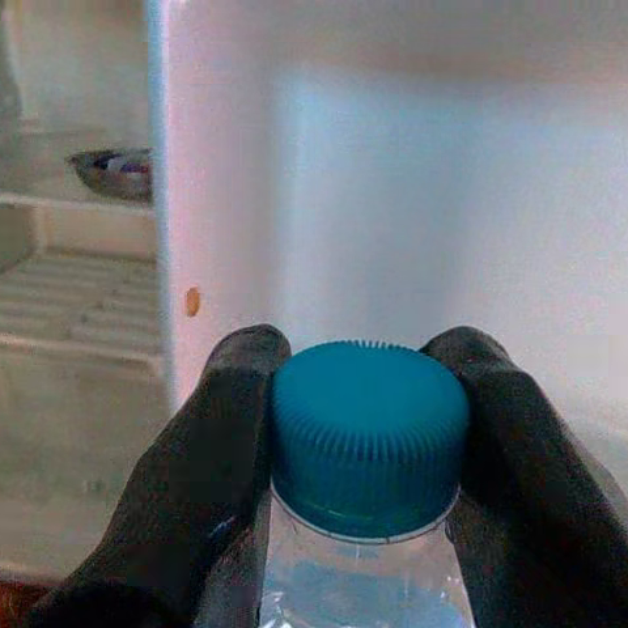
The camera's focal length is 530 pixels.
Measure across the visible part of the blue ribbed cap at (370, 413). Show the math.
Real size ≈ 2.8 cm
Edge pixels: (370, 343), (370, 538)
Size in pixels = 538 - 343 = 195 px
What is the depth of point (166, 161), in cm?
21.1
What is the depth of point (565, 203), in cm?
20.2
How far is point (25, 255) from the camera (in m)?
0.753
